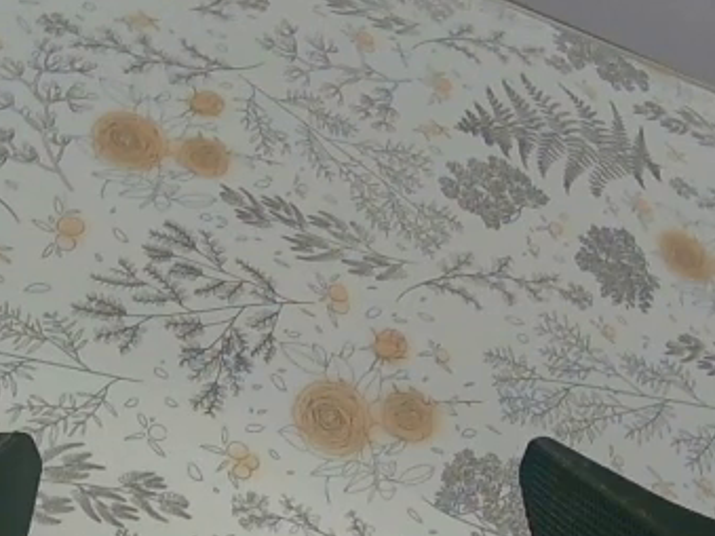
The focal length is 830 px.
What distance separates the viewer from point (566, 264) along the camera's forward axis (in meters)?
0.512

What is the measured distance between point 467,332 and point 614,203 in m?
0.170

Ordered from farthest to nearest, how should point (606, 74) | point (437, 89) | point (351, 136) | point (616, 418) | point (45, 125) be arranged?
point (606, 74) → point (437, 89) → point (351, 136) → point (616, 418) → point (45, 125)

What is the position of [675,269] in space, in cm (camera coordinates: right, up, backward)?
(20.1, -0.2, -54.8)

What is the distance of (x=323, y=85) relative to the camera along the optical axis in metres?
0.518

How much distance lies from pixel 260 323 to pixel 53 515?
13.6 centimetres

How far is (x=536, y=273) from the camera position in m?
0.499

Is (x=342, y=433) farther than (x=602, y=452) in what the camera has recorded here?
No

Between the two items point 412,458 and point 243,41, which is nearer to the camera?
point 412,458

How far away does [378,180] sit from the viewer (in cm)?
49.1

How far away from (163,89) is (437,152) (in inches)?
6.66

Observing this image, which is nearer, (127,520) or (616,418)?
(127,520)

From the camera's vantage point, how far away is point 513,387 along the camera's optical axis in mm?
445

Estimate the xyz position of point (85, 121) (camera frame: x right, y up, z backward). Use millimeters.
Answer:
(-143, 77, -433)

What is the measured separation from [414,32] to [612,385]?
0.879ft

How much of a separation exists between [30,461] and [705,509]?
0.406 m

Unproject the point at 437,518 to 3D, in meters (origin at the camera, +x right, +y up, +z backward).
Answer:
(0.038, -0.118, -0.385)

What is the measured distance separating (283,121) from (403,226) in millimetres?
93

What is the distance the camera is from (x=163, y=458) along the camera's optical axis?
1.144 feet

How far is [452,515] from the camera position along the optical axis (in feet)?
1.274

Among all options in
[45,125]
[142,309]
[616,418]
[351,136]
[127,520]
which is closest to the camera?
[127,520]

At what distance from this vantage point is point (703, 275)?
1.821ft

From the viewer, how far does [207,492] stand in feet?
1.142
